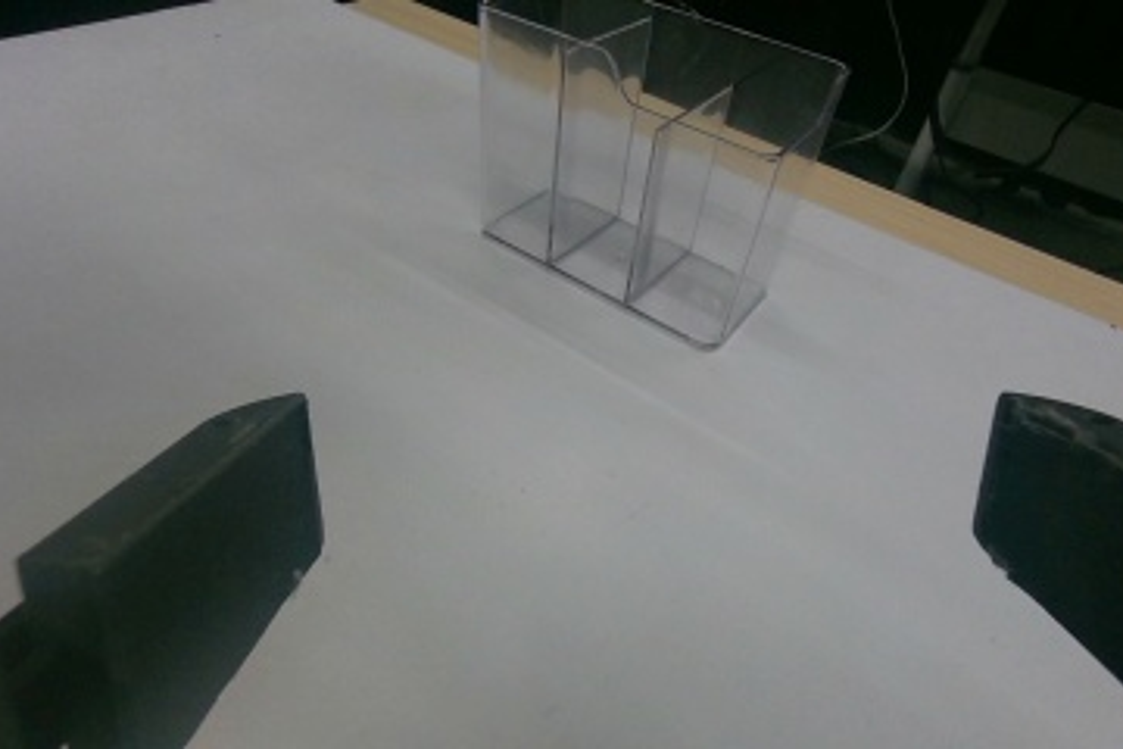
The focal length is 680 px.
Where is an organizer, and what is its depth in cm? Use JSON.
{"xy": [678, 92], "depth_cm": 28.2}
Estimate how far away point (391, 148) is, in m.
0.370
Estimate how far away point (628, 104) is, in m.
0.237
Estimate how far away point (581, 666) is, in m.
0.182
